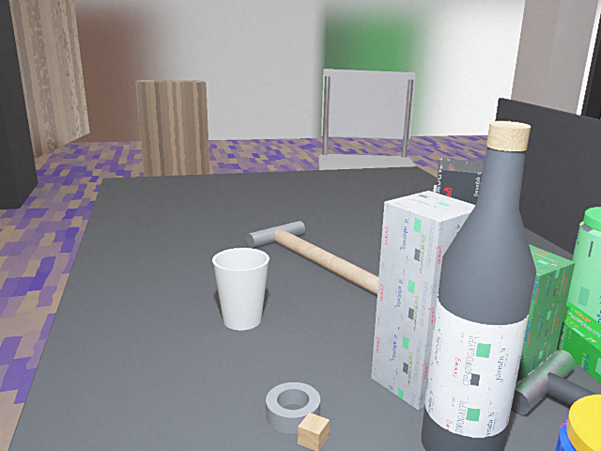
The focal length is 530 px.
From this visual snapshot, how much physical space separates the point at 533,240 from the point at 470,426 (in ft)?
2.095

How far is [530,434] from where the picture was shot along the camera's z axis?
0.507 meters

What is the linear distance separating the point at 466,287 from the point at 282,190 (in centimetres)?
88.0

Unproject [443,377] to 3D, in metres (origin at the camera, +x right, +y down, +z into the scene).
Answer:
(0.122, 0.129, 0.448)

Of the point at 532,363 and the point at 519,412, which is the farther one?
the point at 532,363

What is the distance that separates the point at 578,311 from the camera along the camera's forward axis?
0.659m

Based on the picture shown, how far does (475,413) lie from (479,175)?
13.49 inches

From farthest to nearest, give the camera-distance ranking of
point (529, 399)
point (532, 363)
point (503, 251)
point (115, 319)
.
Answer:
point (115, 319), point (532, 363), point (529, 399), point (503, 251)

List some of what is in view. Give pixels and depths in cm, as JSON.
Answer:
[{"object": "bottle", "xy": [482, 308], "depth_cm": 40.8}, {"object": "cube", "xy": [313, 431], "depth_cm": 48.3}, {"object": "hammer", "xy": [313, 254], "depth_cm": 86.5}]

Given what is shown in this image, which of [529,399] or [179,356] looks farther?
[179,356]

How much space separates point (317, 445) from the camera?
0.485 m

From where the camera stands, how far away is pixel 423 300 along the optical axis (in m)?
0.502

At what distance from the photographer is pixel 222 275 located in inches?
25.75

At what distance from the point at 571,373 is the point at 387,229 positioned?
11.52 inches

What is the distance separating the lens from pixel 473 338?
0.419 m

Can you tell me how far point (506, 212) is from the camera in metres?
0.400

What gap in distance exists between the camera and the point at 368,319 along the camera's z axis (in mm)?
709

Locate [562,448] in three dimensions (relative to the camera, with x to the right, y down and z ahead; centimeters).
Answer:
(18.5, 15.8, 36.6)
